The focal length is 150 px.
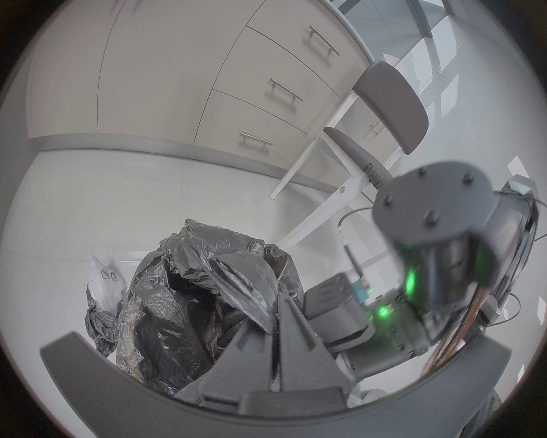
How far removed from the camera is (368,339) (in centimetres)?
6.8

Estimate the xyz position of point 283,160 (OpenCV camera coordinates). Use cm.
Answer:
(4.5, -29.6, 71.5)

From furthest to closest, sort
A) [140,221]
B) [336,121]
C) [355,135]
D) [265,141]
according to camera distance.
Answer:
[355,135]
[265,141]
[336,121]
[140,221]

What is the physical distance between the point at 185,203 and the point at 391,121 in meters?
0.82

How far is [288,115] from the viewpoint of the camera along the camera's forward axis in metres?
0.51

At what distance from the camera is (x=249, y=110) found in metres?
0.45

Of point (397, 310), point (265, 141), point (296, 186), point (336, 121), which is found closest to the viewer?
point (397, 310)

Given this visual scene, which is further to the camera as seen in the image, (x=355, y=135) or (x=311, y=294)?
(x=355, y=135)

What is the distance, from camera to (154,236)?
1.128 feet

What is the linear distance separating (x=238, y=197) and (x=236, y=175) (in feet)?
0.47

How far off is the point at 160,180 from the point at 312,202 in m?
0.86

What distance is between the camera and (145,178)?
16.13 inches

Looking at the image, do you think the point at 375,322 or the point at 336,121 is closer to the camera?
the point at 375,322

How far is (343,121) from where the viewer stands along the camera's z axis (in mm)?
607

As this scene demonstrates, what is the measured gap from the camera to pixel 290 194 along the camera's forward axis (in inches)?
34.29

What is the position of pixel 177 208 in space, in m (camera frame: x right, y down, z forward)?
(-0.319, -0.036, 0.435)

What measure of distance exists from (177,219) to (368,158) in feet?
1.73

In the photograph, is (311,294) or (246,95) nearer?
(311,294)

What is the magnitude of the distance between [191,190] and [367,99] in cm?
72.4

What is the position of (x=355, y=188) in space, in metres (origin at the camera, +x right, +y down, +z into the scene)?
(0.155, -0.059, 0.255)

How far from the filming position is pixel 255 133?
545mm

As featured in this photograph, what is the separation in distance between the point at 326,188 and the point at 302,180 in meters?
0.30

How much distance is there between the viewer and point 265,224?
62.6 cm
